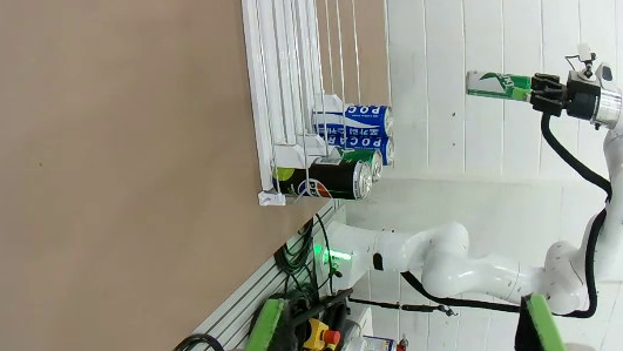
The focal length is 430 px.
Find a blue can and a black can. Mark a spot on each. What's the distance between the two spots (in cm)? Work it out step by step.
Blue can: pixel (365, 120), depth ≈ 70.1 cm
Black can: pixel (337, 179), depth ≈ 56.4 cm
Difference across the image ≈ 10.5 cm
Depth difference = 70.1 - 56.4 = 13.7 cm
Distance = √(difference across the image² + depth difference²) = √(10.5² + 13.7²) = 17.3 cm
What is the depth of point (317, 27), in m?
0.721
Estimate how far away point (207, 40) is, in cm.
46.7
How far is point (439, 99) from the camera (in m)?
2.050
